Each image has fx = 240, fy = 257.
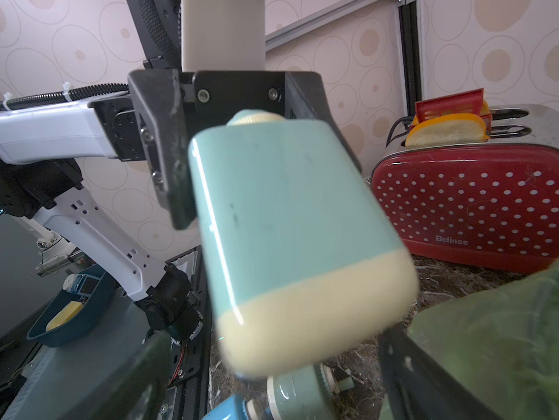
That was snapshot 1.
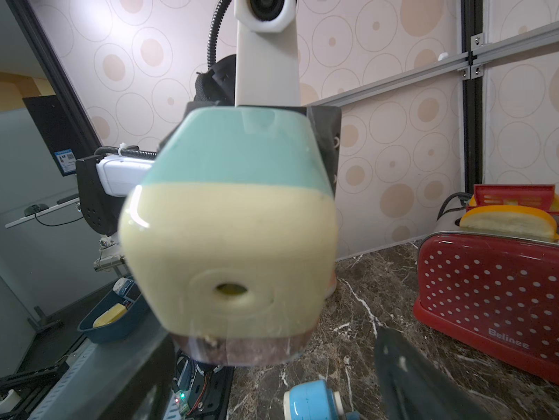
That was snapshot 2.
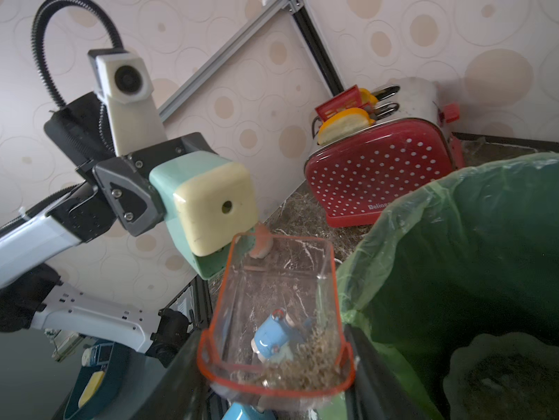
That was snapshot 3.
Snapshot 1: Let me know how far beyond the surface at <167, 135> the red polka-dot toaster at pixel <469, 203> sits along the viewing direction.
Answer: The depth of the red polka-dot toaster at pixel <469, 203> exceeds that of the surface at <167, 135> by 26.1 centimetres.
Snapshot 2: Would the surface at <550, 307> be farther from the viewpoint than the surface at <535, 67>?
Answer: no
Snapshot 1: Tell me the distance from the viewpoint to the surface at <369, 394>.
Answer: The camera sees the surface at <369, 394> at a depth of 31.5 centimetres.
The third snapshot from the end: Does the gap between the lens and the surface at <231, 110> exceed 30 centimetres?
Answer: no
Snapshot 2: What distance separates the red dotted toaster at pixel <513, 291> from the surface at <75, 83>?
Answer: The vector from the red dotted toaster at pixel <513, 291> to the surface at <75, 83> has a length of 100.3 centimetres.
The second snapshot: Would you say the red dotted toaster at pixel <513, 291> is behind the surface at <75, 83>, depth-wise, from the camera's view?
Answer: no
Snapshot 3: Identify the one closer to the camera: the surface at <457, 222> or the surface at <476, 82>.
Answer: Between the surface at <457, 222> and the surface at <476, 82>, the one more in the foreground is the surface at <457, 222>.
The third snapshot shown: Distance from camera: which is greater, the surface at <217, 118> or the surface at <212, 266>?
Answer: Of the surface at <217, 118> and the surface at <212, 266>, the one sitting further away is the surface at <217, 118>.
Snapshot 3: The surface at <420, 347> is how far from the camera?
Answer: The z-distance from the camera to the surface at <420, 347> is 25.2 centimetres.
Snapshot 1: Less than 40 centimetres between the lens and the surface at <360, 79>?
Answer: no
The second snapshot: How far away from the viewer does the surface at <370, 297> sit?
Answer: Measured from the camera, the surface at <370, 297> is 55.9 centimetres away.
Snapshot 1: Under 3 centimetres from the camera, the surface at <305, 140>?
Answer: no
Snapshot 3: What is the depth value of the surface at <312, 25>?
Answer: The surface at <312, 25> appears at a camera distance of 68.3 centimetres.
